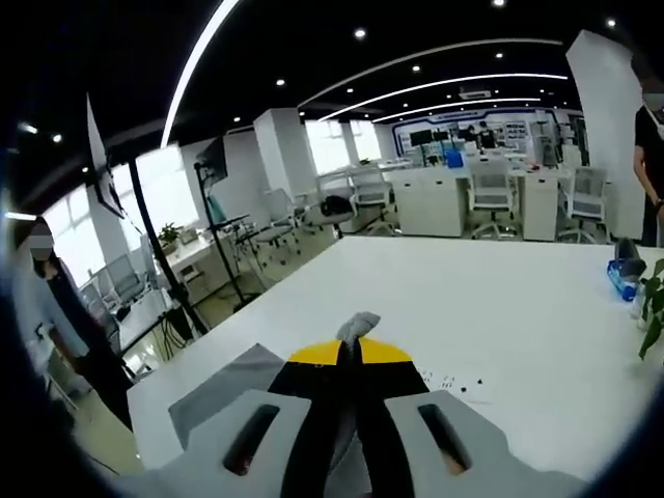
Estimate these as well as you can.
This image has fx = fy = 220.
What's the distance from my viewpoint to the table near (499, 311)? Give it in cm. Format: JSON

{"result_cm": 39.3}

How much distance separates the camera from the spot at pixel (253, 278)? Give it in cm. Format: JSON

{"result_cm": 274.9}

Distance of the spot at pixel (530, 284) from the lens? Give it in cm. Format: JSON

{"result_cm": 41.9}

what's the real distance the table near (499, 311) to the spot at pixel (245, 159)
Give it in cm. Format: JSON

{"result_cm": 536.5}

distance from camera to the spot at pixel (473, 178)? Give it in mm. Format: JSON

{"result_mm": 2032}

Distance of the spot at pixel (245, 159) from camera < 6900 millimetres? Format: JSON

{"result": true}

